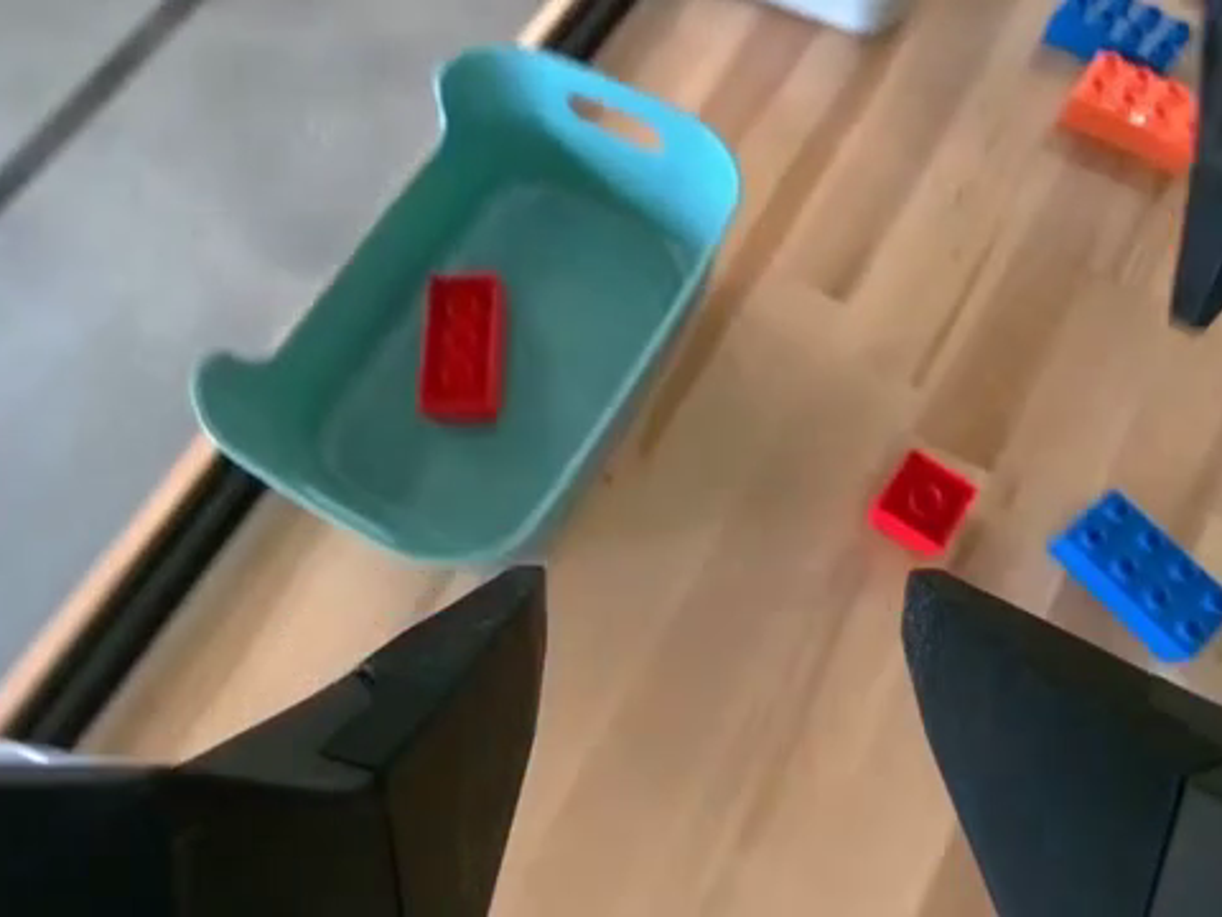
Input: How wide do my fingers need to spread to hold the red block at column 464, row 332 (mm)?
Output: 36 millimetres
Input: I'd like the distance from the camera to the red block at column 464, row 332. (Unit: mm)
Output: 366 millimetres
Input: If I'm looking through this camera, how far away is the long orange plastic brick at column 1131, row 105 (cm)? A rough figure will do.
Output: 39 centimetres
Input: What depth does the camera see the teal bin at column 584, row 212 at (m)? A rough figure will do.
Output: 0.40 metres
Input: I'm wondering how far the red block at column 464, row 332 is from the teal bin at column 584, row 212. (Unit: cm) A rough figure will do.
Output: 9 centimetres
